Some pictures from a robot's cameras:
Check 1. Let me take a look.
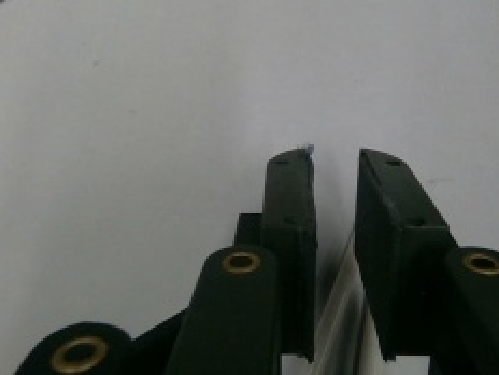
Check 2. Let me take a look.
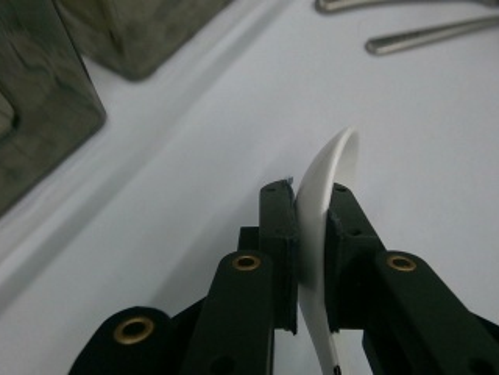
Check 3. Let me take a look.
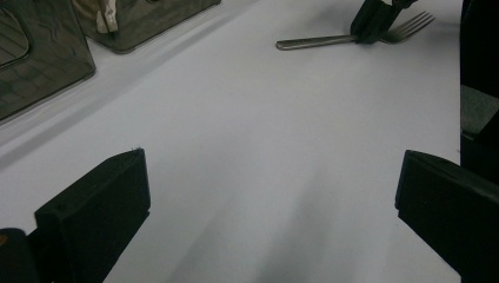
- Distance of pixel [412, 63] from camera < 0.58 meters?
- yes
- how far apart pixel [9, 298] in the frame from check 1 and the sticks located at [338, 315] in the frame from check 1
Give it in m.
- 0.084 meters
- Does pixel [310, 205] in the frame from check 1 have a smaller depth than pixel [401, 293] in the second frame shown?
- no
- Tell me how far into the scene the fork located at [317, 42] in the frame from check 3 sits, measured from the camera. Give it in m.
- 0.260 meters
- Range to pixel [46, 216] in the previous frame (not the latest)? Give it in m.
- 0.150 meters
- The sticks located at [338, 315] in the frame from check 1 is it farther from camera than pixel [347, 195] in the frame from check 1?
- no
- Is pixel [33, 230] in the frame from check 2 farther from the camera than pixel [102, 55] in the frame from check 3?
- no
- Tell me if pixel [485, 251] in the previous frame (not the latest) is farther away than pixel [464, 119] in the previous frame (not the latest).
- no
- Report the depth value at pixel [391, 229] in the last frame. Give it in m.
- 0.147 meters
